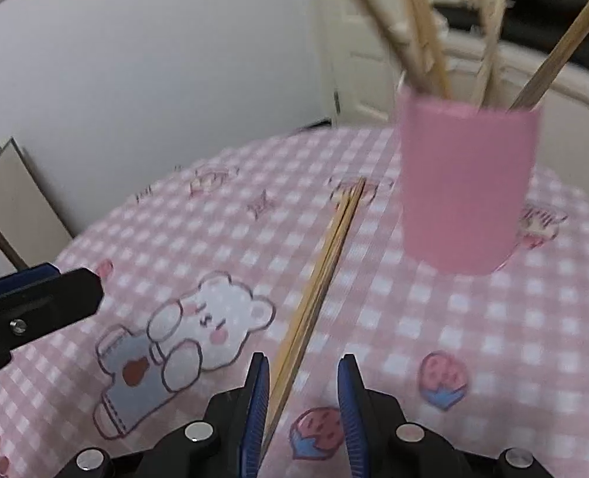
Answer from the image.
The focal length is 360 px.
pixel (137, 296) distance to camera ... 0.252 m
depth order pixel (65, 233) vs pixel (13, 396) - farther ... Pixel (65, 233)
farther from lens, pixel (47, 310) or pixel (561, 352) ... Pixel (561, 352)
camera depth of pixel (461, 456) ... 0.065 m
depth to pixel (133, 356) ... 0.210 m
point-to-point distance pixel (561, 352)–pixel (461, 456) ... 0.137 m
